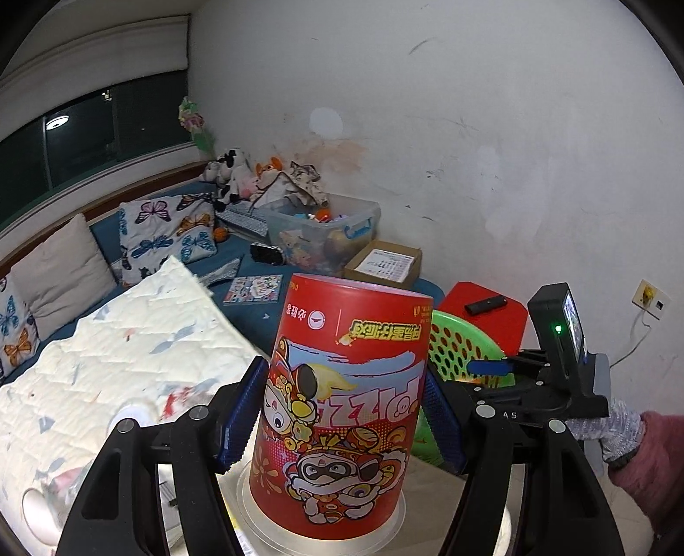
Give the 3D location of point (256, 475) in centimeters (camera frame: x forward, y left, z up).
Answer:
(8.5, 3.5, -8.1)

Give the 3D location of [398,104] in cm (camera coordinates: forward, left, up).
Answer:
(80.7, -20.4, 62.7)

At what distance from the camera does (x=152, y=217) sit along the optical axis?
1.179 metres

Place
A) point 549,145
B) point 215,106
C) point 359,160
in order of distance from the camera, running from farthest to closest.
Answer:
1. point 215,106
2. point 359,160
3. point 549,145

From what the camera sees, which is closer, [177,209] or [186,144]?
[177,209]

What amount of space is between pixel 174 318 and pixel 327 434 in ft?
1.343

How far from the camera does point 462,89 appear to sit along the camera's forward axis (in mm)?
639

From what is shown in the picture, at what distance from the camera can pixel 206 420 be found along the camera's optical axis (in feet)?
0.219

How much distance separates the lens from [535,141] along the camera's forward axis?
0.570 meters

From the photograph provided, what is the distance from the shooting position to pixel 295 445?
7.8 centimetres

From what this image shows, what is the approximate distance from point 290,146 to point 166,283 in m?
1.048

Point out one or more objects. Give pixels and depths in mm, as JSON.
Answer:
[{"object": "red noodle cup", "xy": [345, 409], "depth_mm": 77}]

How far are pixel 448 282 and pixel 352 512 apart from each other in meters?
1.005

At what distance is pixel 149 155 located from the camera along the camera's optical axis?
1.605 m

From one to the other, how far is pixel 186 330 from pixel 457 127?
0.915 m

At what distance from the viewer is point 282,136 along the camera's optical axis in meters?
1.237

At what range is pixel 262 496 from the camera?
79 mm

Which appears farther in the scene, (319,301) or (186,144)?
(186,144)
